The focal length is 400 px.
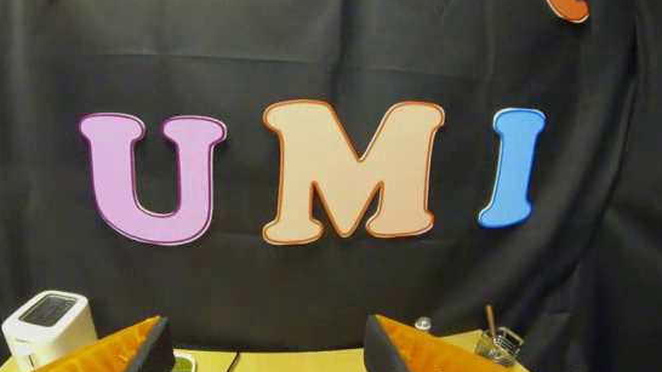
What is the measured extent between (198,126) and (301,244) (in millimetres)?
315

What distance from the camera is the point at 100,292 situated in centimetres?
69.2

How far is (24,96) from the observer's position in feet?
1.967

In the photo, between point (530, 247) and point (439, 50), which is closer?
point (439, 50)

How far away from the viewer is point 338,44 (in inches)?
26.64

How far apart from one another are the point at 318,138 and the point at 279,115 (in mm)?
84

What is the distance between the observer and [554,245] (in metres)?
0.836

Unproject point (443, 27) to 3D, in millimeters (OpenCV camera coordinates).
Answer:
(242, -358, 711)

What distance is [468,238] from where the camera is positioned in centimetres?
79.4

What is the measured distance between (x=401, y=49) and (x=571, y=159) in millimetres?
516

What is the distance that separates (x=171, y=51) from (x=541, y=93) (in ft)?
2.621

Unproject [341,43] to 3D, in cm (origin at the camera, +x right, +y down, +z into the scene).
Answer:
(2.6, -30.0, 67.7)

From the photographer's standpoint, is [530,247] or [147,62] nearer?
[147,62]

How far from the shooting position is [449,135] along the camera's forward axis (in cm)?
74.3

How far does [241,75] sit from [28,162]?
50.0 cm

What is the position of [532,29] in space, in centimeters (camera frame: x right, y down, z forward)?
(49.4, -39.4, 75.7)

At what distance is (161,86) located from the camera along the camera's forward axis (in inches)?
25.07

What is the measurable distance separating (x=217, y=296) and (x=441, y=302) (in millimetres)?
485

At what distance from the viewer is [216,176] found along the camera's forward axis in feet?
2.231

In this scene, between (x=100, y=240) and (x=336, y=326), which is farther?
(x=336, y=326)

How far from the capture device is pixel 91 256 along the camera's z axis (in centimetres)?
67.6
